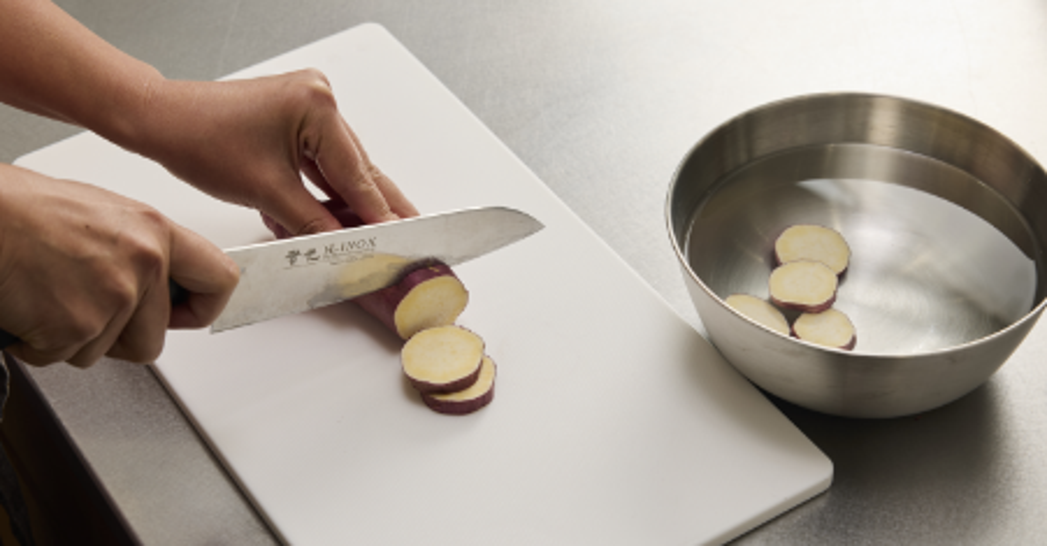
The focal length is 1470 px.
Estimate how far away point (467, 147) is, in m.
0.87
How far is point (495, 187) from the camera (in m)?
0.85
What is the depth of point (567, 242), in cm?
81.2
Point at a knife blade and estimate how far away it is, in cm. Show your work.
Pixel: (360, 261)
Opposite edges: (214, 321), (532, 217)
Size in pixels = √((532 - 214)² + (321 - 217)²) = 335 px
True size ≈ 17.1 cm
Distance from the camera = focal length · true size / size in pixels = 1470 · 17.1 / 335 = 75.0 cm
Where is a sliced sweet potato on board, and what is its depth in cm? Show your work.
Pixel: (407, 293)
Opposite edges: (263, 217), (456, 319)
Size in pixels = √((456 - 263)² + (319 - 217)²) = 218 px
True size ≈ 11.2 cm
Distance from the camera = focal length · true size / size in pixels = 1470 · 11.2 / 218 = 75.5 cm
